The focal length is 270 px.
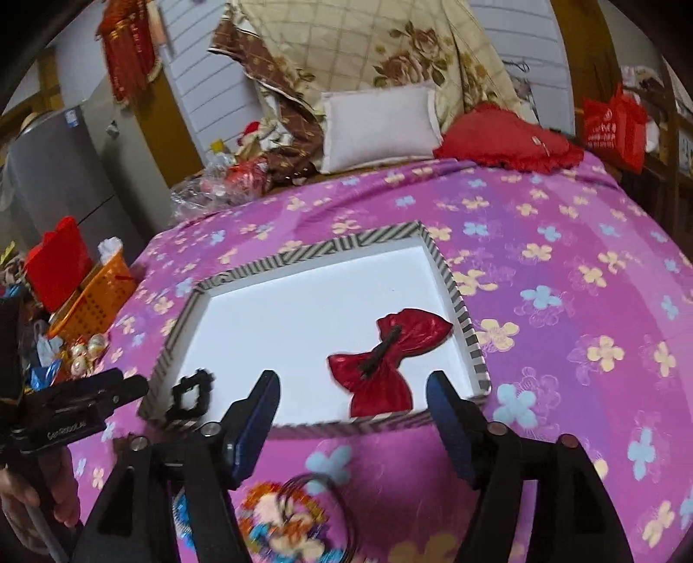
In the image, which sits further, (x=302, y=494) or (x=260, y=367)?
(x=260, y=367)

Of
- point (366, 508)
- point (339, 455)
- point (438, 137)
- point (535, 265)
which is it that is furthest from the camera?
point (438, 137)

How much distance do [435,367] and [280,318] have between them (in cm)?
18.1

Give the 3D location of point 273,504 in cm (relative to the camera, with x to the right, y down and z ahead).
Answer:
(-5.7, 14.9, 15.6)

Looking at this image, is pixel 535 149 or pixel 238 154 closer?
pixel 535 149

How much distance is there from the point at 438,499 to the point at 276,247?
0.419 metres

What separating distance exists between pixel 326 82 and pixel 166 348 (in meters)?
1.038

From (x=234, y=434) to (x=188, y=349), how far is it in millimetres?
298

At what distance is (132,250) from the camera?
1.109 metres

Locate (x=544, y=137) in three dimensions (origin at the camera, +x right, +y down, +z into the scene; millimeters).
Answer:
(476, -415, 416)

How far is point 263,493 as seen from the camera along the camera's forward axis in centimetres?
16.1

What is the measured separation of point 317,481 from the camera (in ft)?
0.540

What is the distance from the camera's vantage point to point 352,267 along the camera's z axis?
33.0 cm

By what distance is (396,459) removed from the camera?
0.165 meters

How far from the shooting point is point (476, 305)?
9.47 inches

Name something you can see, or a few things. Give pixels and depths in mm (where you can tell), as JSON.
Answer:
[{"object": "black scrunchie", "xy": [191, 392], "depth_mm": 255}, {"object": "white floor", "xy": [289, 332], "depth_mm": 281}, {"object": "colourful flowered band", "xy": [282, 520]}, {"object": "red bow hair clip", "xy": [390, 355], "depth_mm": 209}]

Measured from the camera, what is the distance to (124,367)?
33.3cm

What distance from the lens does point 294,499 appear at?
15.6 centimetres
